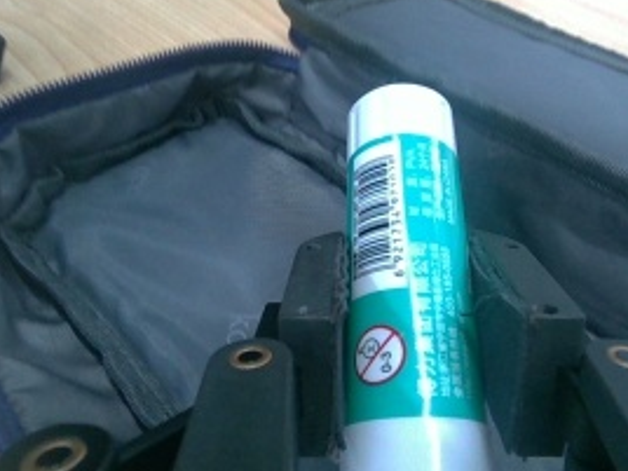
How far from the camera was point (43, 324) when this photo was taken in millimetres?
146

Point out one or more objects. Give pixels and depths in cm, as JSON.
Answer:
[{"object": "glue stick", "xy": [408, 317], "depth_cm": 8.5}, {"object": "barcode", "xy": [373, 216], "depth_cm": 9.8}]

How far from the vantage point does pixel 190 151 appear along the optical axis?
0.195m

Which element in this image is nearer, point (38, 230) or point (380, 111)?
point (380, 111)

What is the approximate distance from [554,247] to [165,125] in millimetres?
142

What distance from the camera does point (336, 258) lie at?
9.2 cm

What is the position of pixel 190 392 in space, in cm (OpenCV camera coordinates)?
(-3.2, 4.2, 13.8)

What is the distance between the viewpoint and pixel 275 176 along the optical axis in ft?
0.598

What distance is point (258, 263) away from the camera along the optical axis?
162mm

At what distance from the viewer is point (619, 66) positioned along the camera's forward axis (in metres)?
0.185

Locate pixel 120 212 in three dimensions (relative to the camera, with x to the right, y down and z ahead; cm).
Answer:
(-6.3, -0.8, 17.5)

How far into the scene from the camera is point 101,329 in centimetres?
14.7

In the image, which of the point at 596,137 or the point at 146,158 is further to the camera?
the point at 146,158

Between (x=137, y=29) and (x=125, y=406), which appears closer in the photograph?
(x=125, y=406)

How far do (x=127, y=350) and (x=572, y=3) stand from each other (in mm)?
256

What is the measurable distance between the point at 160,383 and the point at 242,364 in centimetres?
7.9

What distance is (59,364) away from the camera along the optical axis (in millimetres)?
136

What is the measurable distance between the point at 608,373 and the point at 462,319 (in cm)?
2.8
